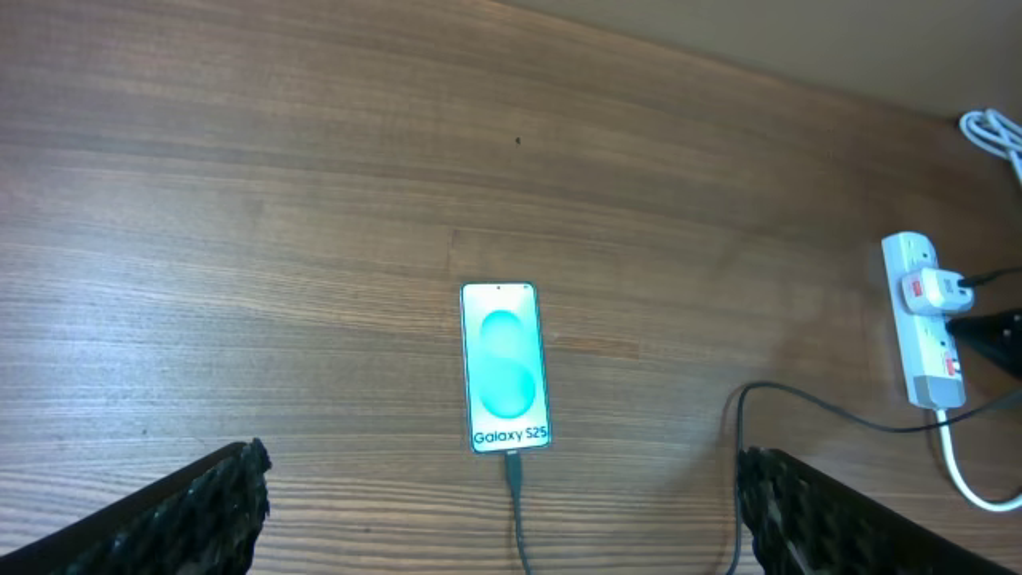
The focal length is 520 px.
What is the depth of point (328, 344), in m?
0.42
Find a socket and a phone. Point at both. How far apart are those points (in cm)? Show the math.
Socket: pixel (931, 366), depth ≈ 56.5 cm
Phone: pixel (502, 336), depth ≈ 45.8 cm
Difference in the image plane ≈ 47.4 cm
Depth difference = 56.5 - 45.8 = 10.7 cm
Distance = √(difference in the image plane² + depth difference²) = √(47.4² + 10.7²) = 48.6 cm
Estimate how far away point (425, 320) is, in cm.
44.8
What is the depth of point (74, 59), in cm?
42.9
